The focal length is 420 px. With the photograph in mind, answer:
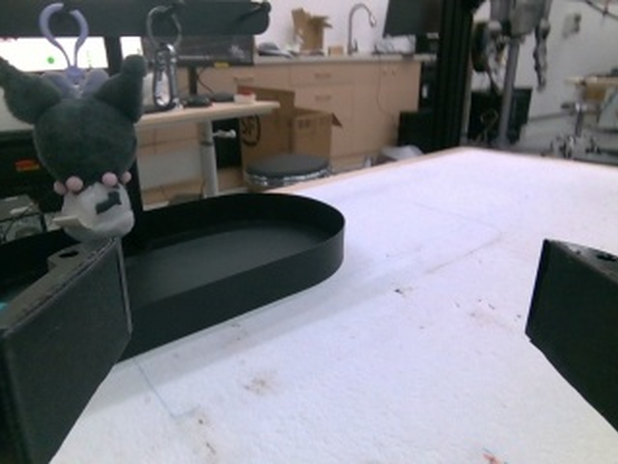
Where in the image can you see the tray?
(263, 254)

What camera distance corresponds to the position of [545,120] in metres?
4.427

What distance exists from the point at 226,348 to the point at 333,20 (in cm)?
350.1

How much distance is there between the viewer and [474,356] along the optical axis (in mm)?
229

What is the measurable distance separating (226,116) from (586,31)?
13.311ft

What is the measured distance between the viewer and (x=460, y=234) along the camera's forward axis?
15.24 inches

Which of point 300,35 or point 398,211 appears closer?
point 398,211

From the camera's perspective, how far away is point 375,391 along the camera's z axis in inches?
8.06

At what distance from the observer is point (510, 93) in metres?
3.591

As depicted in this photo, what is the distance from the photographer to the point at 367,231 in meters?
0.399

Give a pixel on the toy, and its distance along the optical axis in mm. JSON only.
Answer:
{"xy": [84, 145], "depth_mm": 266}

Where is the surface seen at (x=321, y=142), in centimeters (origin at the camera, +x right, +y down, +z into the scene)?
(7.0, -52.6, 246.3)

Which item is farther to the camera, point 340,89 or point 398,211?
point 340,89

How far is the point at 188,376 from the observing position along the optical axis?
0.213m

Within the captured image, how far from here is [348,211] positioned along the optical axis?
1.481ft

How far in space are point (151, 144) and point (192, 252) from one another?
7.259 ft

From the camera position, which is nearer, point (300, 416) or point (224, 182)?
point (300, 416)

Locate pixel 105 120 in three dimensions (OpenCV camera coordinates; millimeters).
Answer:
(-136, -74, 272)

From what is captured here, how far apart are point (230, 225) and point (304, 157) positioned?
1250mm
